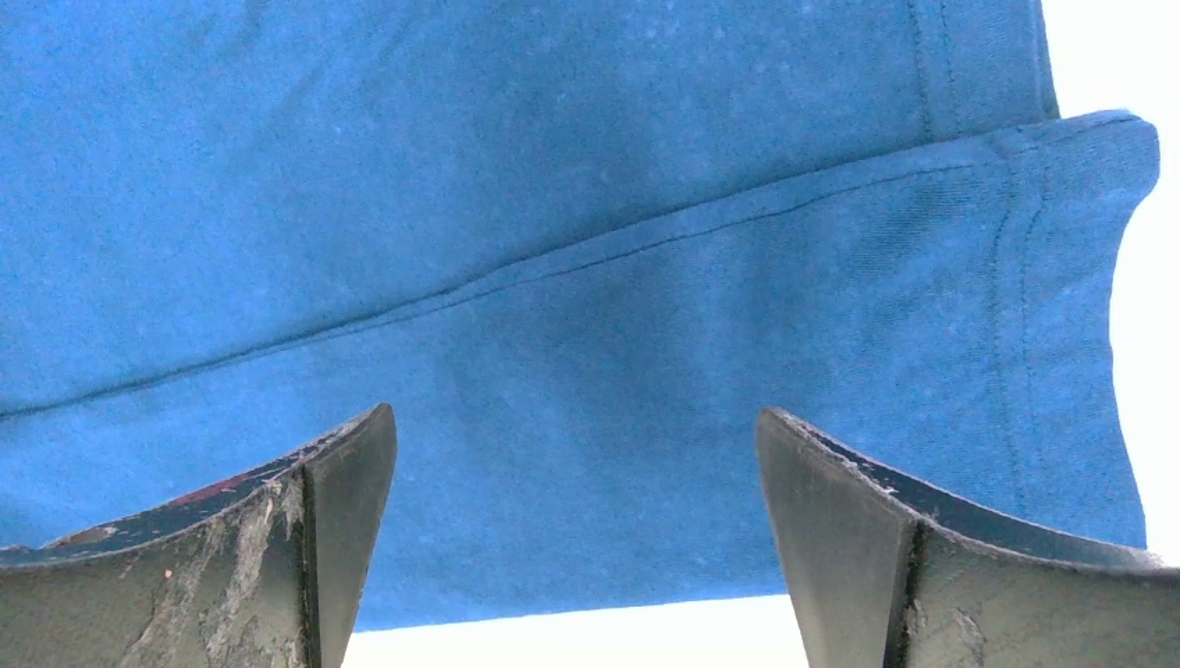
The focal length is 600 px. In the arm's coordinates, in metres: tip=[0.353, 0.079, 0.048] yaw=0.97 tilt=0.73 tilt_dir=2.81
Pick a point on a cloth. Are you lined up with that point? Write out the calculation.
Cloth: at (583, 228)
Spot straight below the gripper: (599, 390)
Offset right in the image ≈ -0.005 m
Offset up in the image ≈ 0.046 m
Image right, in the arm's axes = (cos(yaw), sin(yaw)) = (cos(0.97), sin(0.97)) = (0.565, 0.825)
Image up, in the arm's axes = (-sin(yaw), cos(yaw)) = (-0.825, 0.565)
Move = offset right * image right + offset up * image up = -0.005 * (0.565, 0.825) + 0.046 * (-0.825, 0.565) = (-0.041, 0.022) m
Goal = tip + move = (0.353, 0.079) + (-0.041, 0.022) = (0.312, 0.101) m
Distance to move = sqrt((-0.041)^2 + 0.022^2) = 0.047 m
Lined up (within 0.02 m)? 0.047 >= 0.02, so no
